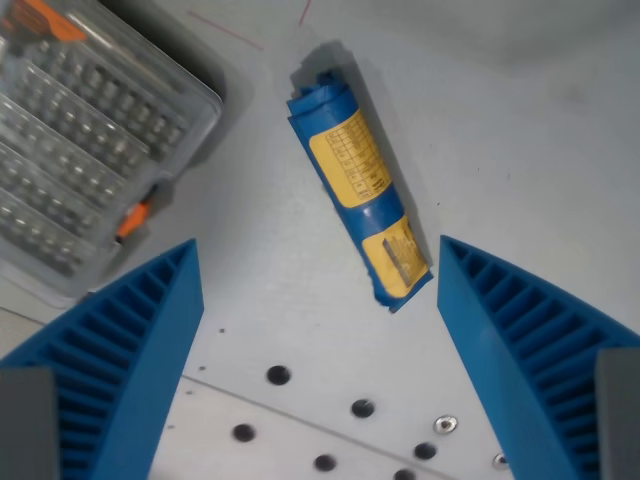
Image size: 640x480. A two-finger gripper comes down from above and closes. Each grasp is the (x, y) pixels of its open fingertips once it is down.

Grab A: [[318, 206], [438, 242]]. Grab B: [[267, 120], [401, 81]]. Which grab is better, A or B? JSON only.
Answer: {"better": "A", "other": "off_balance"}

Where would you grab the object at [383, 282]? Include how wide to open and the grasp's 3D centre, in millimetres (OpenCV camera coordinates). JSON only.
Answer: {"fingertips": [[320, 212], [410, 173]], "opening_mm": 60, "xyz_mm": [26, -33, 371]}

